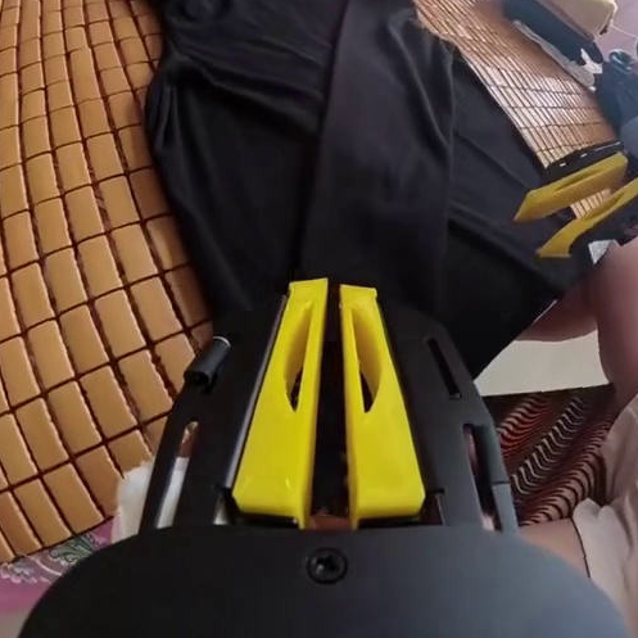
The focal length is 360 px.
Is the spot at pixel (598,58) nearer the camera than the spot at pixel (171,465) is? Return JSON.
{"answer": false}
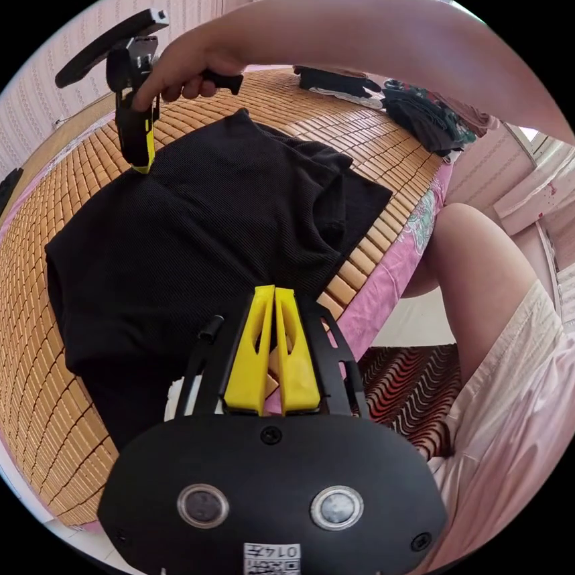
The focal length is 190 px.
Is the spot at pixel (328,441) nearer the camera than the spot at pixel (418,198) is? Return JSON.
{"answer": true}
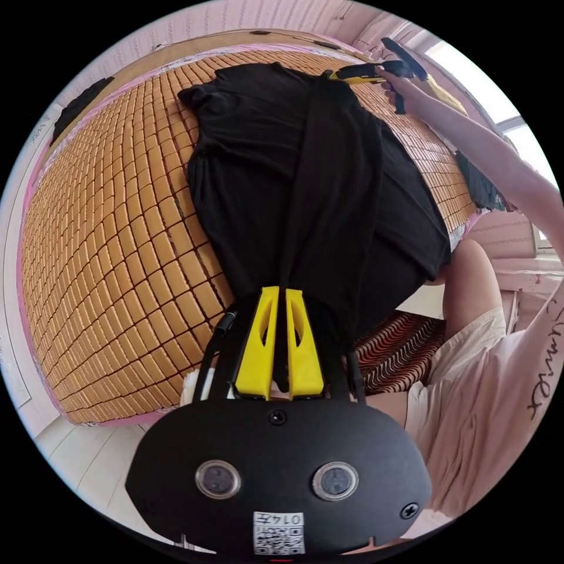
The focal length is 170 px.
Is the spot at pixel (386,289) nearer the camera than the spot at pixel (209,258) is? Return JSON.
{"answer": false}
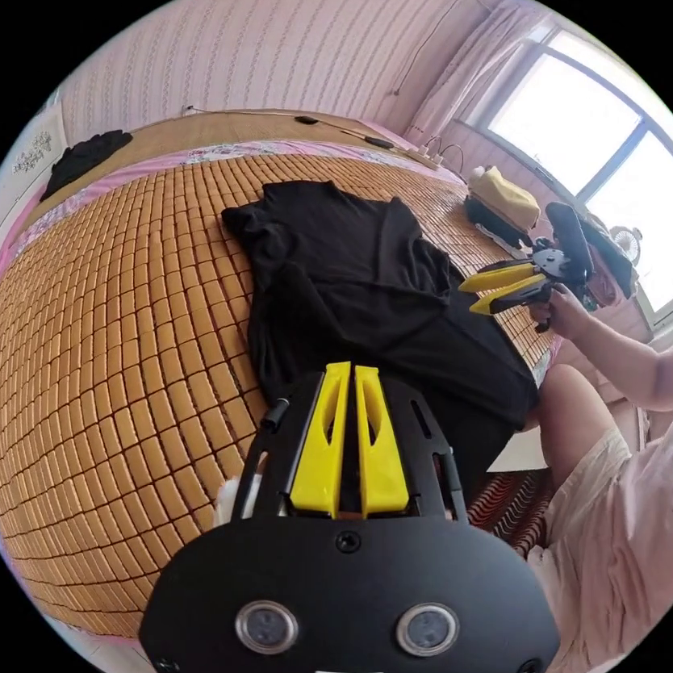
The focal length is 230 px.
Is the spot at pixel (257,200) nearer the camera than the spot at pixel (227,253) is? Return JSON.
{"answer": false}
